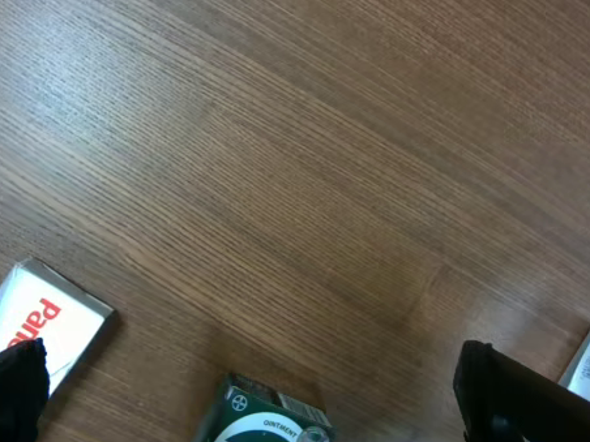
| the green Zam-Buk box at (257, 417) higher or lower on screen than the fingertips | lower |
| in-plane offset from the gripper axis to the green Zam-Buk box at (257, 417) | right: 2 millimetres, then down: 113 millimetres |
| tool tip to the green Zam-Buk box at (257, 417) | 135 millimetres |
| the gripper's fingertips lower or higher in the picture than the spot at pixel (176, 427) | higher |
